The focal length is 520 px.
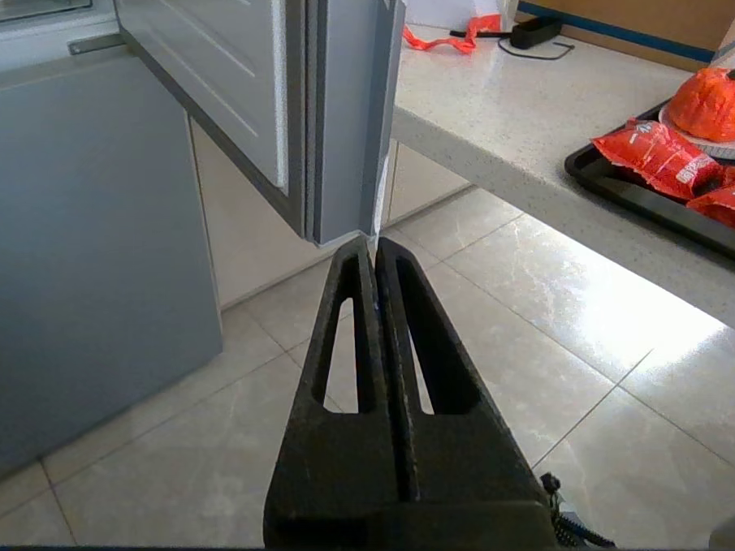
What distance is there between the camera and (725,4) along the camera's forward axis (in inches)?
23.95

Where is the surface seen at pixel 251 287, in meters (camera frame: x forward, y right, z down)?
(1.339, -0.302, 0.032)

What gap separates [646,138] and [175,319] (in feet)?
2.993

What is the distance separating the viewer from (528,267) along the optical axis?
1.514 meters

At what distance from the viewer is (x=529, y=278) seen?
148.6 cm

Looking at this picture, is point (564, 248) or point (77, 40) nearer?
point (77, 40)

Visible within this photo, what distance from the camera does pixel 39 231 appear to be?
0.790 meters

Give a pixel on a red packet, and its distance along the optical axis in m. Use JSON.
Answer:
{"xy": [655, 157], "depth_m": 0.430}

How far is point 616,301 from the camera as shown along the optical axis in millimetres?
1452

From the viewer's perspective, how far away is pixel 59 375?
95.5 cm

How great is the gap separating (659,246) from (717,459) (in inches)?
40.63

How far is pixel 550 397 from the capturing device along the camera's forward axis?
124.9 cm

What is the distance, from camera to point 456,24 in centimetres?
72.0

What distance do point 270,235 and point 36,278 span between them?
555 mm

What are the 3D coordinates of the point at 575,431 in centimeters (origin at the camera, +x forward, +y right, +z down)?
(119.7, 45.9, 34.7)

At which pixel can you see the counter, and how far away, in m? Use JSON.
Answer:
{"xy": [497, 115], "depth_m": 0.540}

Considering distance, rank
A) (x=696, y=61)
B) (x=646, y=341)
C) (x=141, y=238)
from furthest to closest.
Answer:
(x=646, y=341)
(x=141, y=238)
(x=696, y=61)

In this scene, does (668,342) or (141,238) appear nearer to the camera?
(141,238)

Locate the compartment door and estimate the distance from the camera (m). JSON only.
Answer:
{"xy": [326, 100], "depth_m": 0.365}

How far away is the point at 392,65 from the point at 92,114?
0.589 meters
